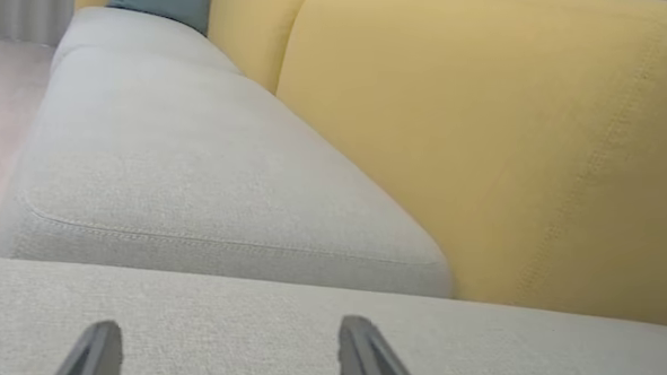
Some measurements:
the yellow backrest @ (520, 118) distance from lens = 30.0 in
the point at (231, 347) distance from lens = 12.8 in
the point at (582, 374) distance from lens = 17.0 in
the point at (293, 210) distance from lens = 26.7 in
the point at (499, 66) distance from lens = 32.5 in
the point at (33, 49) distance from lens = 121.7 in
